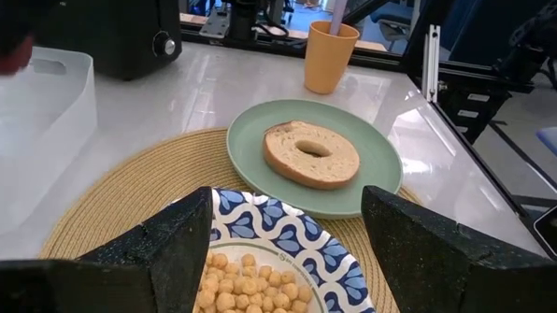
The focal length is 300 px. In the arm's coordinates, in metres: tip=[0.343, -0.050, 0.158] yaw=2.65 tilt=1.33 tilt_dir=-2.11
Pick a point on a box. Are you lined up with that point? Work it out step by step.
Box: pixel (28, 110)
Where the gripper would land, going straight down: below the image
Error right in the image ≈ -0.281 m
Error up in the image ≈ 0.254 m
Image right, in the arm's axes = (cos(yaw), sin(yaw)) = (cos(2.65), sin(2.65)) = (-0.882, 0.472)
Image up, in the arm's axes = (-sin(yaw), cos(yaw)) = (-0.472, -0.882)
Move = error right × image right + error up × image up = -0.281 × (-0.882, 0.472) + 0.254 × (-0.472, -0.882) = (0.128, -0.357) m
Target = tip + move = (0.343, -0.050) + (0.128, -0.357) = (0.471, -0.407) m
Length of the move = √(0.128² + (-0.357)²) = 0.379 m
Lined up (within 0.02 m)? 0.379 ≥ 0.02, so no
